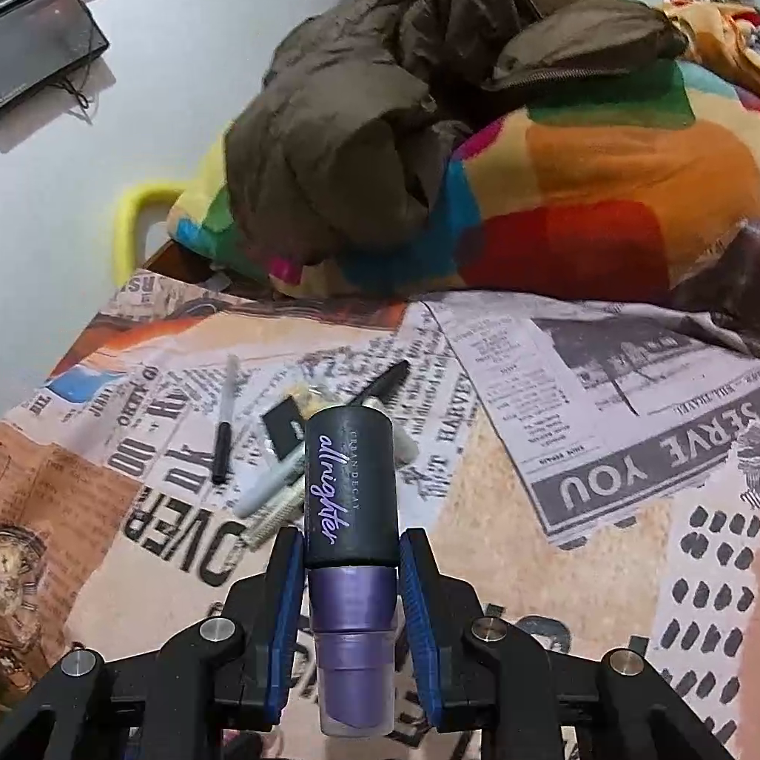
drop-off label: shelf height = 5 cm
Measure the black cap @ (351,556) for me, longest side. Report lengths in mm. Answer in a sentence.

The length of the black cap @ (351,556) is about 42 mm.

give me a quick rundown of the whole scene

The gripper is holding a purple Urban Decay allnighter container with a black top over a newspaper-print surface. A few pens and small items lie in a pile behind it. Further back, a brown puffy garment sits on a bright multicoloured bundle by a pale wall.

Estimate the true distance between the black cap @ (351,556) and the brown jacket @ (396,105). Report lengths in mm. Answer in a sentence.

The Euclidean distance from the black cap @ (351,556) to the brown jacket @ (396,105) measures 271 mm.

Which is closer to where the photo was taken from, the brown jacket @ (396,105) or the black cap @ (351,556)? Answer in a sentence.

The brown jacket @ (396,105) and the black cap @ (351,556) differ in depth, and the closer of them is the black cap.

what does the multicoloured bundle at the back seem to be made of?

Soft fabric

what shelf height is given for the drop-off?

The drop-off shelf height is 5 cm.

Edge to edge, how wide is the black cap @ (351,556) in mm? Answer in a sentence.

The black cap @ (351,556) is roughly 23 mm across.

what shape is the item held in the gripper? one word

Cylindrical

